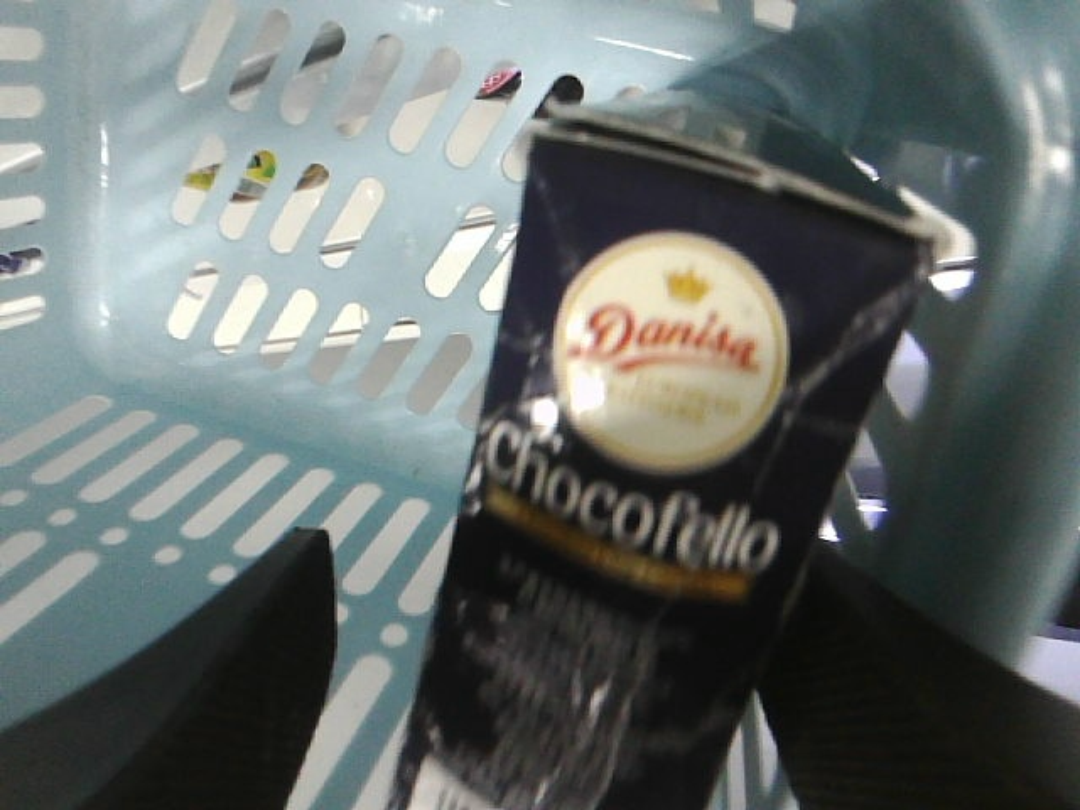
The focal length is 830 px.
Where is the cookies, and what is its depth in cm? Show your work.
Position in the image: (667, 490)
Edge pixels: (475, 434), (826, 508)
Apparent size = sqrt((826 - 475)^2 + (508 - 434)^2) = 359 px
True size ≈ 3.8 cm
Distance = focal length * true size / apparent size = 830 * 3.8 / 359 = 8.8 cm
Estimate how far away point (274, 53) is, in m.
0.239
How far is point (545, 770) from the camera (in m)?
0.094
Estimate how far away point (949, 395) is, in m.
0.106
